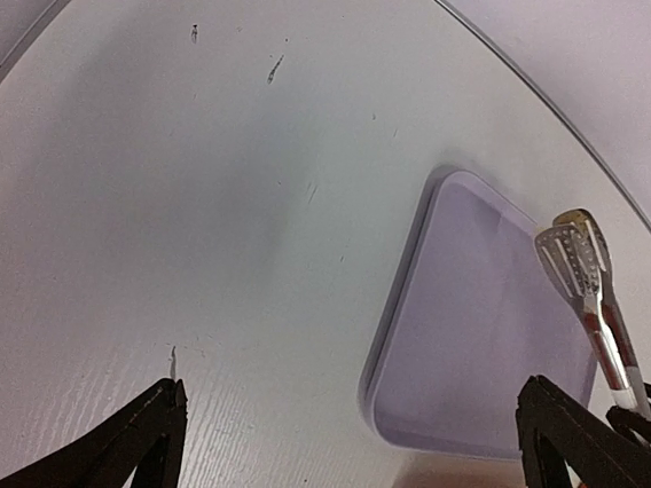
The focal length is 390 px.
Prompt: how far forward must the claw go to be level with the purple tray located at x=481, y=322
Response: 17 centimetres in the pointing direction.

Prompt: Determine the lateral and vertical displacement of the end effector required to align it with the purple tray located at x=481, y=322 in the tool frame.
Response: Move the gripper 11 centimetres right and 13 centimetres down.

